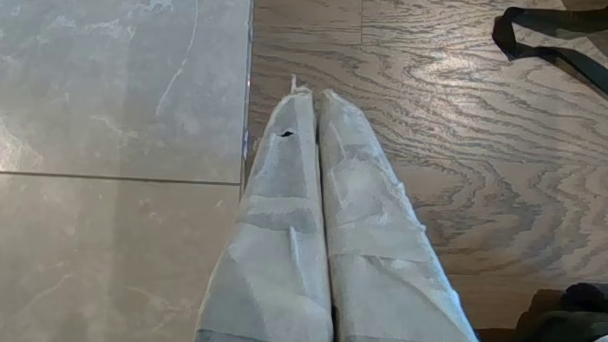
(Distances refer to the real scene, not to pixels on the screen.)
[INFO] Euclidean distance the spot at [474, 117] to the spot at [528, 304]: 21.5 centimetres.
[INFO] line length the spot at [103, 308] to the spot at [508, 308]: 44.8 centimetres.
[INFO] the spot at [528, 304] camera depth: 64.8 centimetres.
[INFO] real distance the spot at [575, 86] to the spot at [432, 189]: 20.6 centimetres.
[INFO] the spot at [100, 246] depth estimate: 61.5 centimetres.
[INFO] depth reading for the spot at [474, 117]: 65.5 centimetres.
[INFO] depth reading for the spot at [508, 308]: 64.6 centimetres.
